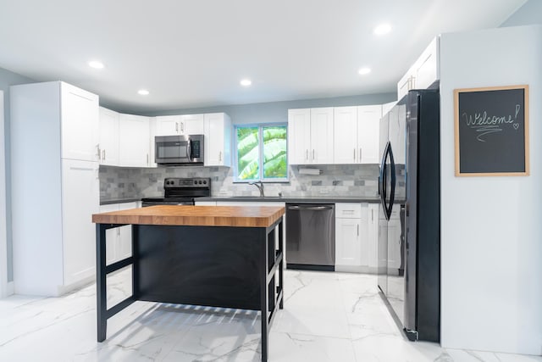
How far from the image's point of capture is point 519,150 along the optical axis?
1.60m

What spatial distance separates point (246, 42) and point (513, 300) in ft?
9.29

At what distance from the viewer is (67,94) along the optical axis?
8.52 ft

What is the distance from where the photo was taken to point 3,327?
78.5 inches

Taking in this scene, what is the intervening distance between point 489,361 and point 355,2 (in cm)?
255

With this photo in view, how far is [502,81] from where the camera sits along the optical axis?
5.31ft

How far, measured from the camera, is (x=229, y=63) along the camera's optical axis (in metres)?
2.65

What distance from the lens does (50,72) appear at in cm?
278

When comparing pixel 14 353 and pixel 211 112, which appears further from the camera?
pixel 211 112

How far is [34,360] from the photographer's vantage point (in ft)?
5.25

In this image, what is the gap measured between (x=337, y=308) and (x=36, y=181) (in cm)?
332

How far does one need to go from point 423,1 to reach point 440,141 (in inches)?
39.5

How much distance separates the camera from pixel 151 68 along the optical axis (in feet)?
8.96

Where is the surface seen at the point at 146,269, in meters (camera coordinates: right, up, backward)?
(-1.07, -0.76, -2.12)

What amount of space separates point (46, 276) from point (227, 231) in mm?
2180

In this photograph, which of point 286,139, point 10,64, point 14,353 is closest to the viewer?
point 14,353

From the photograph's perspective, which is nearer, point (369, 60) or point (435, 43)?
point (435, 43)

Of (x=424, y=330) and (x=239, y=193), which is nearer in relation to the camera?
(x=424, y=330)

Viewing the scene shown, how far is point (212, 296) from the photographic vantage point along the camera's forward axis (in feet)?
6.63

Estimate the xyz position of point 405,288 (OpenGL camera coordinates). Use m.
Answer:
(1.01, -0.81, -1.85)

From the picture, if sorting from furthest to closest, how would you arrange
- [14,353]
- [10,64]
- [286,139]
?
[286,139] > [10,64] > [14,353]

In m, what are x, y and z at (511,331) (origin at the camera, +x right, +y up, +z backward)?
(1.60, -1.01, -1.63)

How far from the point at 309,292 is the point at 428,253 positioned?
52.3 inches
